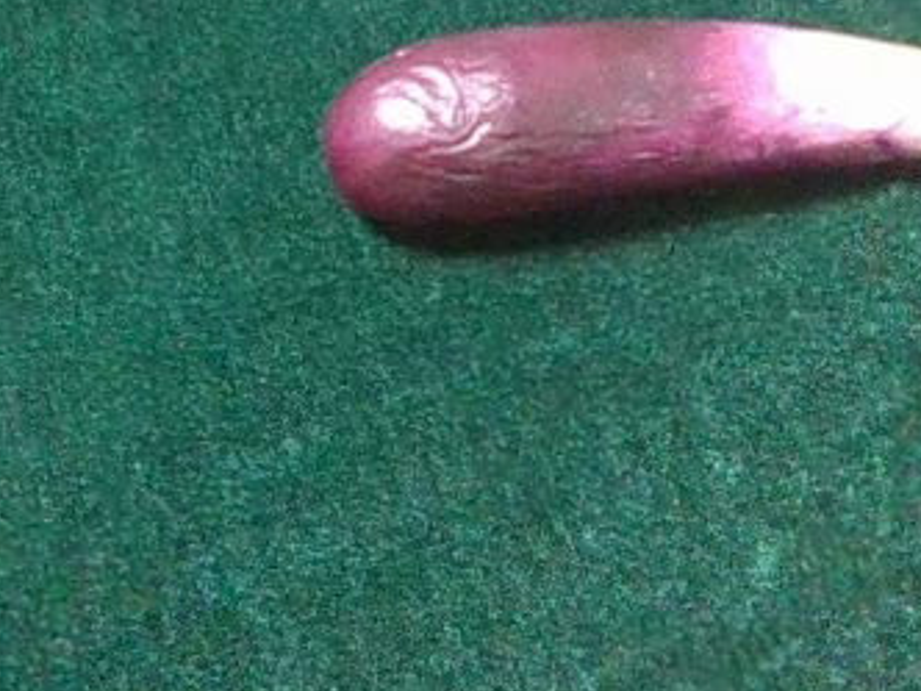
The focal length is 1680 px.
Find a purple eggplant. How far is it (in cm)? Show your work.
Location: (656, 117)
Edges: (681, 23), (703, 188)
Span in pixels = sqrt((703 - 681)^2 + (188 - 23)^2) = 166 px
Real span: about 3.8 cm
Distance from the camera = focal length * real span / span in pixels = 1680 * 3.8 / 166 = 38.5 cm
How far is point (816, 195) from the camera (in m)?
0.40
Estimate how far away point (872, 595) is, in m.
0.35
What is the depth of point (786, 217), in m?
0.40
